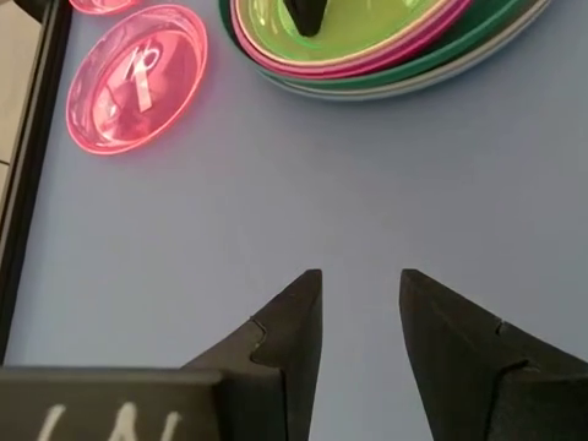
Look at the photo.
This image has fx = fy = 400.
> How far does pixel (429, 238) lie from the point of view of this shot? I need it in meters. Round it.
0.23m
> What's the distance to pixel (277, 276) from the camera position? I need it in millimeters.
261mm
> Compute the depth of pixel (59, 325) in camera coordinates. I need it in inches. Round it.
13in
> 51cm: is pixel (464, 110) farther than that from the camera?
no
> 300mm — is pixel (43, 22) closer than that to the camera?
no
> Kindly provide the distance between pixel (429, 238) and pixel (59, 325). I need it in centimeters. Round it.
29cm
